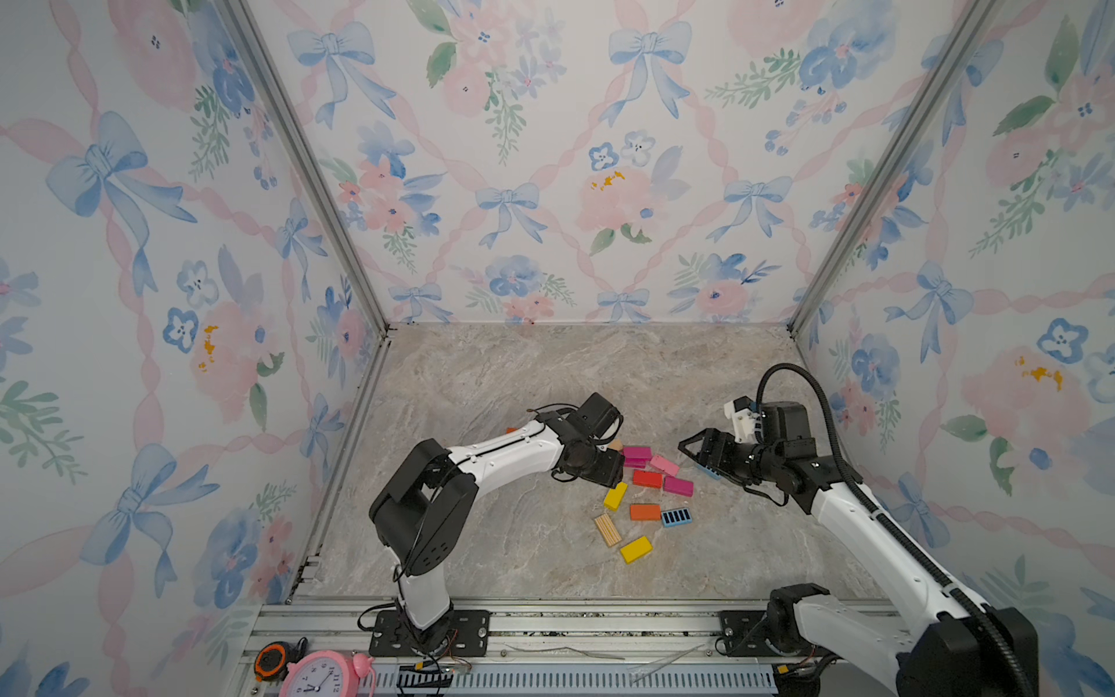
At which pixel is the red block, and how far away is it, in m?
(643, 478), 0.946 m
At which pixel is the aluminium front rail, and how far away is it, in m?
(671, 639), 0.768 m
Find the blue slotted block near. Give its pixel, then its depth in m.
(681, 516), 0.882 m
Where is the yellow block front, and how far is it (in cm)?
(642, 546), 85.2 cm
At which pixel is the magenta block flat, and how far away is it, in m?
(672, 484), 0.935 m
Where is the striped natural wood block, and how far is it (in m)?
(609, 532), 0.861 m
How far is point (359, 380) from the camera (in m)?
1.171
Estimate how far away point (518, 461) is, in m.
0.564
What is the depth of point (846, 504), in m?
0.535
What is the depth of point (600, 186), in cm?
96.3
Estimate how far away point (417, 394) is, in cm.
109.0
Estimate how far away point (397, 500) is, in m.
0.491
